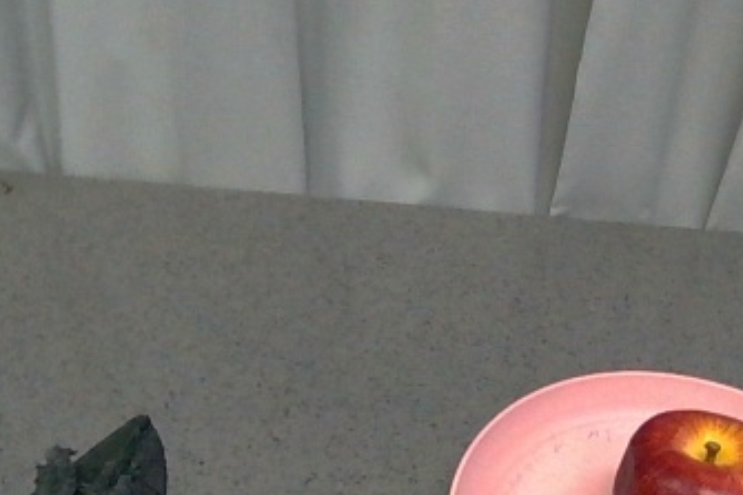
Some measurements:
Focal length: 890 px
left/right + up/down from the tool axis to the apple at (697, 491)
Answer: In the wrist camera view, aligning the jaws with the apple at (697, 491) takes a move of 9.9 cm to the right and 19.7 cm down.
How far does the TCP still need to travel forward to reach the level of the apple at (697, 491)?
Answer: To be level with the apple at (697, 491), the gripper must still advance 20.2 cm.
